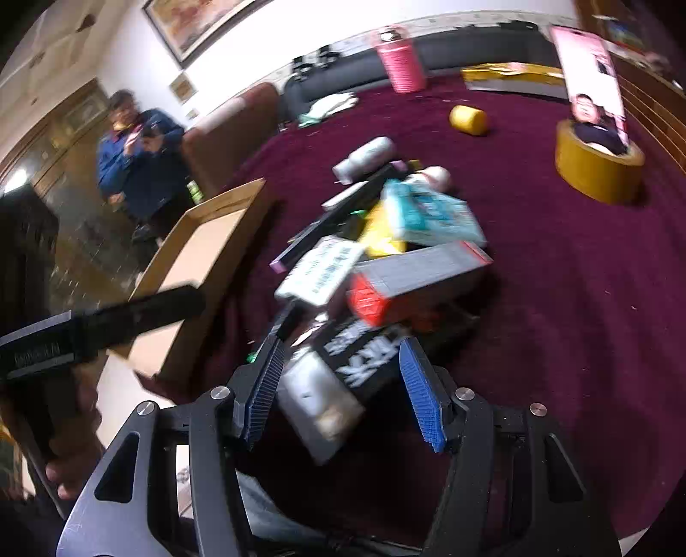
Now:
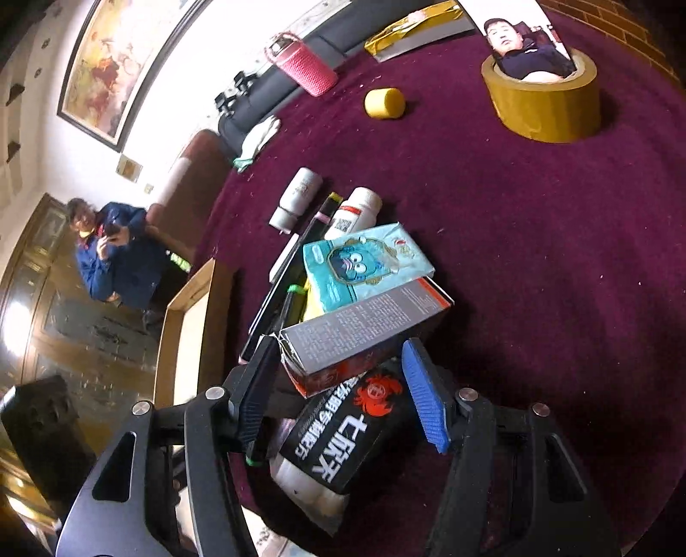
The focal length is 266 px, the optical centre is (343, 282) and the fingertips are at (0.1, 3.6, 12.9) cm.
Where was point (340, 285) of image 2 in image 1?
[418, 215]
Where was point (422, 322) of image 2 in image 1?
[468, 272]
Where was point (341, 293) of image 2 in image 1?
[418, 220]
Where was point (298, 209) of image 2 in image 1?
[367, 166]
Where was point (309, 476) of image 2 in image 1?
[334, 375]
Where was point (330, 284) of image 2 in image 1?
[411, 211]
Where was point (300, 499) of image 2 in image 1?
[307, 405]
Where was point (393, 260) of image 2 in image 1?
[457, 220]
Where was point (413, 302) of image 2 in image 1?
[461, 258]
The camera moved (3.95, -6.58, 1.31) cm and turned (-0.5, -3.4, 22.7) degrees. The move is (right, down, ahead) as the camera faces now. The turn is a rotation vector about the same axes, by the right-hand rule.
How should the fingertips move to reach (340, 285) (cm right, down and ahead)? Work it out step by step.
Match in image 1: (418, 215)
Lens distortion: small
With the camera's turn undone = (418, 215) rotated by (0.5, 3.4, -22.7) degrees = (402, 184)
Shift in y = 184 - 285 = -101 px
Pixels from centre = 184 - 282 = -98 px
Depth = (focal length × move down - pixels from centre × move ahead) / shift = (266 × (-6.58) - (-98) × 1.31) / (-101) = (-1750.28 - (-128.38)) / (-101) = -1621.9 / (-101) = 16.1 cm
Right of the camera = (x - centre x) × depth / focal length = (340 - 343) × 16.1 / 266 = -0.2 cm
Down from the camera = (y - centre y) × depth / focal length = (285 - 282) × 16.1 / 266 = 0.2 cm
From the fingertips = (right, down, depth) - fingertips = (-0.2, 0.2, 16.1) - (0.1, 3.6, 12.9) = (-0.3, -3.4, 3.2) cm
Would the fingertips close on that exact spot? no
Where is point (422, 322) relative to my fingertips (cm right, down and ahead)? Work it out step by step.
Match in image 1: (468, 272)
Lens distortion: too large to triangulate
Depth by eye ≈ 13.0 cm
Right of the camera ≈ 4.0 cm
Down from the camera ≈ 2.1 cm
From the fingertips = (right, down, depth) - fingertips = (4.0, 2.1, 13.0) - (0.1, 3.6, 12.9) = (3.9, -1.5, 0.1) cm
Would the fingertips close on that exact spot? maybe
